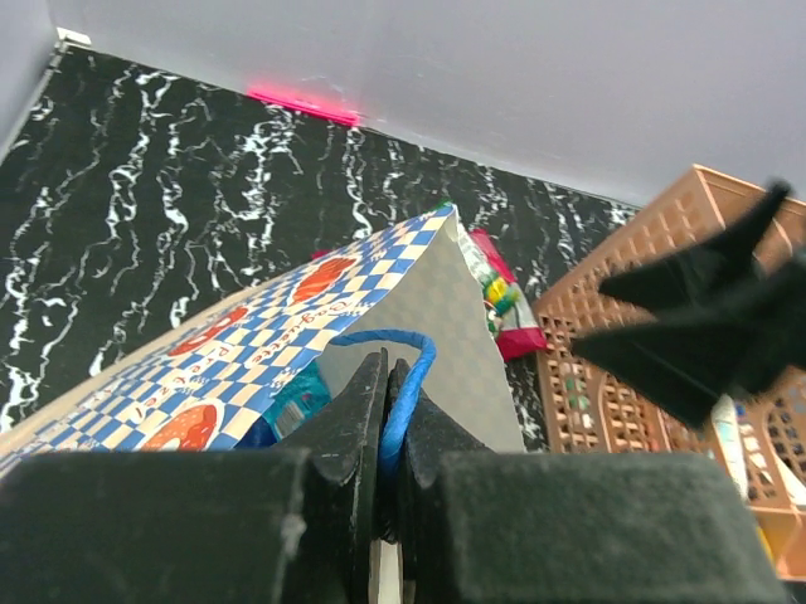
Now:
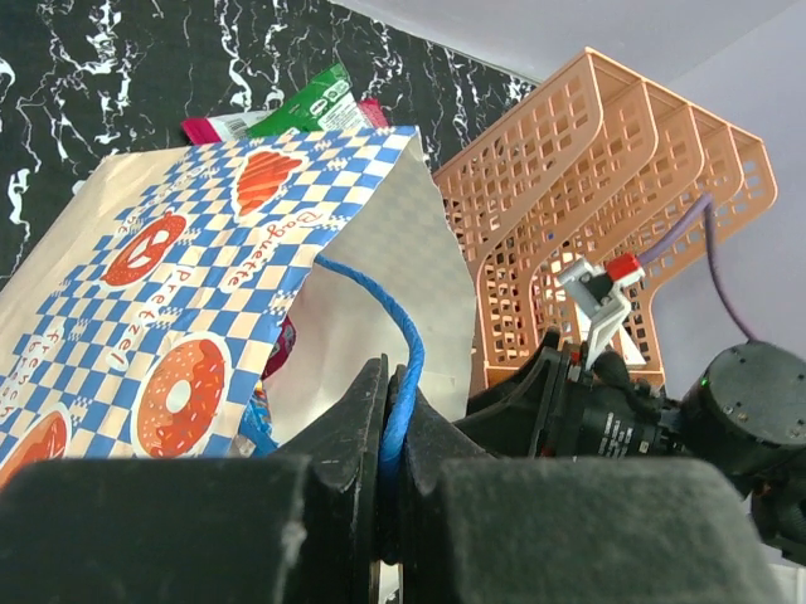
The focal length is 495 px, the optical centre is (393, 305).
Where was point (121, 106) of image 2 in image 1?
[264, 244]
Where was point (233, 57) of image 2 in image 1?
[357, 200]
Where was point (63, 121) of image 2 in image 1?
[218, 258]
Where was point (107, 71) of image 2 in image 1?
[255, 217]
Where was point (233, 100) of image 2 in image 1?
[356, 235]
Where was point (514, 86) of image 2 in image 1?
[617, 211]
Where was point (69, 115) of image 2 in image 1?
[224, 253]
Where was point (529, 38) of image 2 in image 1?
[628, 167]
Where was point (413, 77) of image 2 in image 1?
[517, 209]
